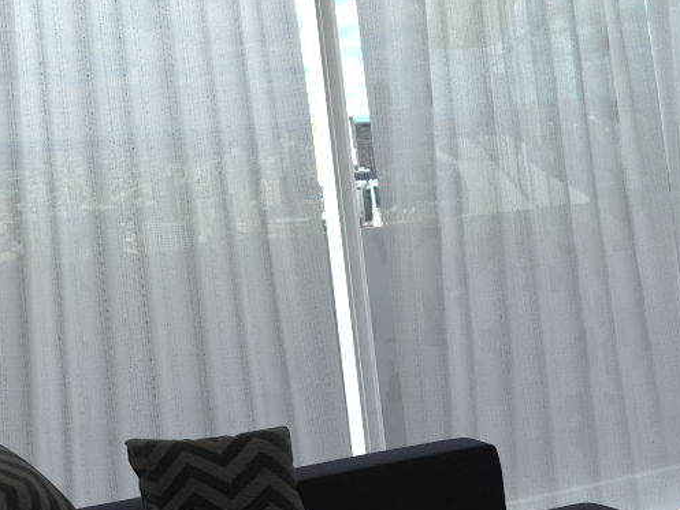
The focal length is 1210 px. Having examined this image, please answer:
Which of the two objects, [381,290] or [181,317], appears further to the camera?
[381,290]

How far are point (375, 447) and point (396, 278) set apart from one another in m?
0.56

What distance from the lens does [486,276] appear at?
13.1ft

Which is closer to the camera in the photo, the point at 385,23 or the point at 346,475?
the point at 346,475

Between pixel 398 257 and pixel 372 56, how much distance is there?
65cm

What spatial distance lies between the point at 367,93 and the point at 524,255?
76 centimetres

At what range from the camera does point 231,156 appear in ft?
12.3

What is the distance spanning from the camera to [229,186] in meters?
3.71

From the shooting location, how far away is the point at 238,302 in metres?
3.70

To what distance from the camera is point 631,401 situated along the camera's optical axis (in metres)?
4.20

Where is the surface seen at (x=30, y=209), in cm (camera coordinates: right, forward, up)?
(-90, 352, 13)

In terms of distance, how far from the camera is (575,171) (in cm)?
414

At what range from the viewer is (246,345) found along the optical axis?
3709mm

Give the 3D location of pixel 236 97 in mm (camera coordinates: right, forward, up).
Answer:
(-321, 3715, 486)

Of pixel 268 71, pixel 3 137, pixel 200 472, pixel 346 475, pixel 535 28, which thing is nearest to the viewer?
pixel 200 472

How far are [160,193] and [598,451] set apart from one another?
1701mm

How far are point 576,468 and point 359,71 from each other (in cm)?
152

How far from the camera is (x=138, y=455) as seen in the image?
116 inches

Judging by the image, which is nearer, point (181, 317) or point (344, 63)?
point (181, 317)

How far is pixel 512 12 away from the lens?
4087 millimetres

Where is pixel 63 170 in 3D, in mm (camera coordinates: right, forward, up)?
(-816, 3567, 251)

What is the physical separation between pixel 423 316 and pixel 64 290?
3.72ft

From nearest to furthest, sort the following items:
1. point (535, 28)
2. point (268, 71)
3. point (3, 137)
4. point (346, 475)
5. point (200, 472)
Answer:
1. point (200, 472)
2. point (346, 475)
3. point (3, 137)
4. point (268, 71)
5. point (535, 28)
